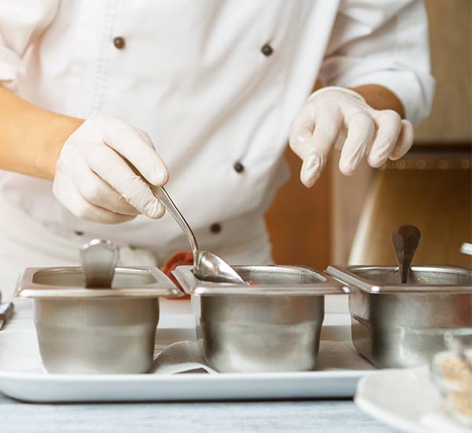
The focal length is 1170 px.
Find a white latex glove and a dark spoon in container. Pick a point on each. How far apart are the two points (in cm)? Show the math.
White latex glove: at (346, 132), depth ≈ 142.2 cm
Dark spoon in container: at (405, 248), depth ≈ 112.2 cm
Offset across the image ≈ 13.6 cm
Depth offset = 142.2 - 112.2 = 30.0 cm
Straight-line distance = √(offset across the image² + depth offset²) = √(13.6² + 30.0²) = 32.9 cm
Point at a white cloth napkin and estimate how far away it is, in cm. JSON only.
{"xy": [197, 363], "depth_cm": 107.7}
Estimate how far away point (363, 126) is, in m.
1.313
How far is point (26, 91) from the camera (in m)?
1.539
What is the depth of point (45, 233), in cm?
156.5
